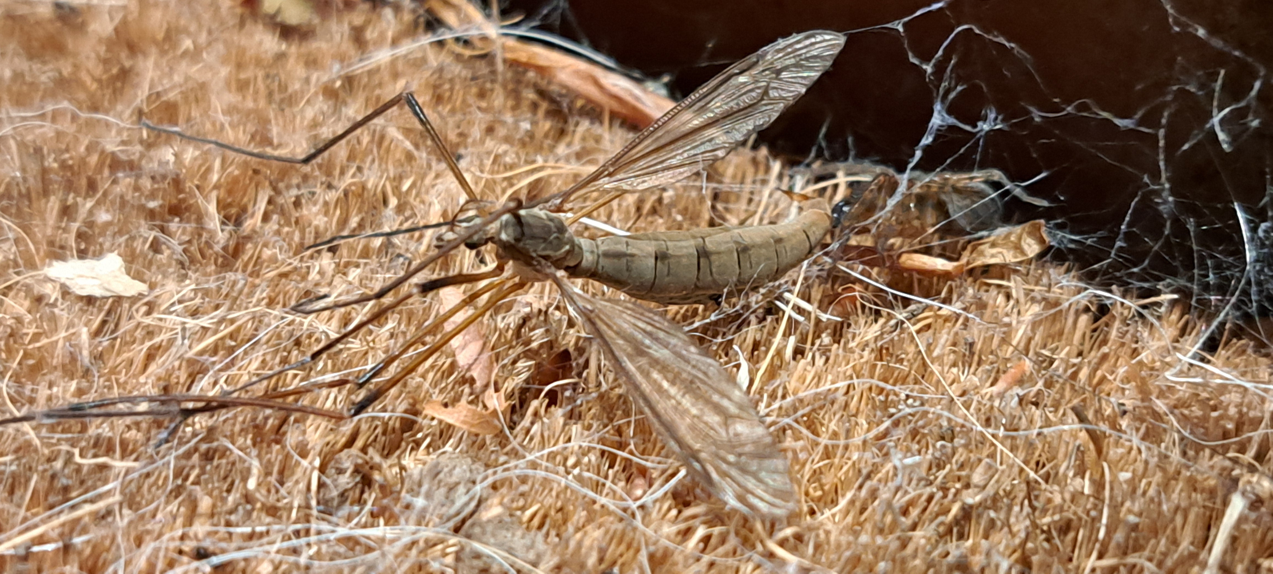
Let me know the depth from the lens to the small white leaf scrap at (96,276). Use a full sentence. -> The range from the camera to the small white leaf scrap at (96,276) is 2.3 in.
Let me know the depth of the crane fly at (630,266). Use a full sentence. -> The range from the camera to the crane fly at (630,266) is 2.4 in.
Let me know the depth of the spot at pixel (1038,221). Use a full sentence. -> The range from the camera to the spot at pixel (1038,221) is 2.8 in.
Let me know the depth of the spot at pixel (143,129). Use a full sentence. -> The range from the camera to the spot at pixel (143,129) is 2.8 in.
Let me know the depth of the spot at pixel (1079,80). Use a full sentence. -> The range from the camera to the spot at pixel (1079,80) is 2.7 in.
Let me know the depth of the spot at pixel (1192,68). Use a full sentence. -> The range from the camera to the spot at pixel (1192,68) is 2.6 in.
